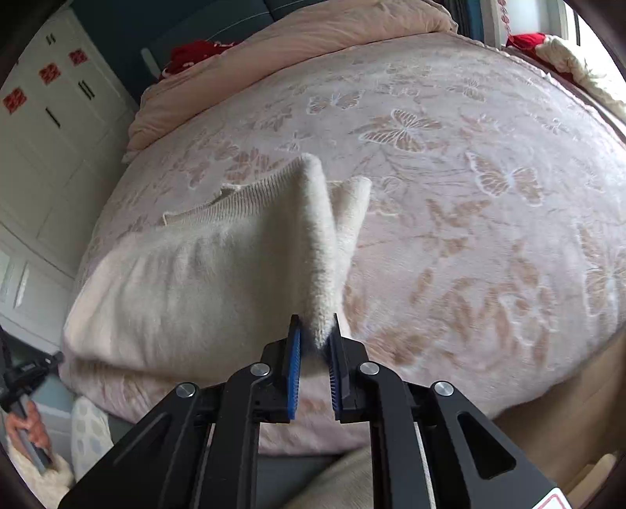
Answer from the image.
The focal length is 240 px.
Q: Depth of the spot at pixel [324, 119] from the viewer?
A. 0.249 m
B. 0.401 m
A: B.
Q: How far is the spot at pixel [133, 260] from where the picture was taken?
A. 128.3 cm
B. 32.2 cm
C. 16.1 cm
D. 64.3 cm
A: B.
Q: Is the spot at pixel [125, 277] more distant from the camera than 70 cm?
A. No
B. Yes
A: A.
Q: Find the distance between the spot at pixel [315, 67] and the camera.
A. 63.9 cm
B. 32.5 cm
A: A.
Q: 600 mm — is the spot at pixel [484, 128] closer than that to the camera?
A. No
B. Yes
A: B.
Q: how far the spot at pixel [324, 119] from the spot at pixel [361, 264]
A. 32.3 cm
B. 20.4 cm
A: A.
